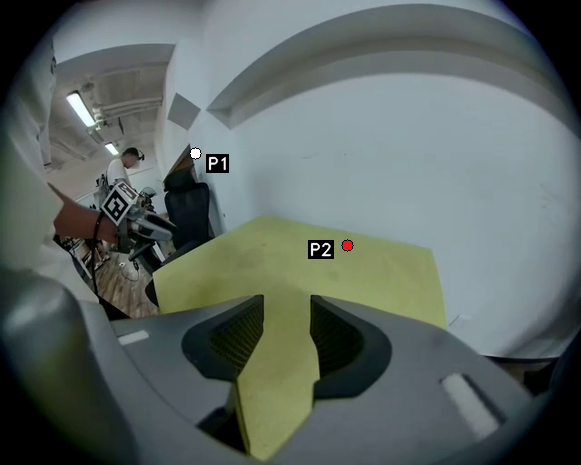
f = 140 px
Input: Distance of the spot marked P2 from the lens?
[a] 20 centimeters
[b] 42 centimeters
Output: [b] 42 centimeters
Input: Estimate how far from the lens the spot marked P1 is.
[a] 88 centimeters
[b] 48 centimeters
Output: [a] 88 centimeters
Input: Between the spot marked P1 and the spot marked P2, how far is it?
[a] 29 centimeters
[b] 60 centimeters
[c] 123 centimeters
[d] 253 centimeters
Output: [c] 123 centimeters
